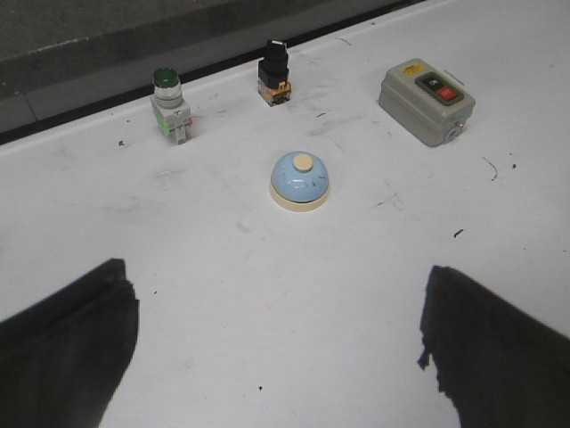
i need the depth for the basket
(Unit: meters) Not found
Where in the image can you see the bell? column 300, row 181
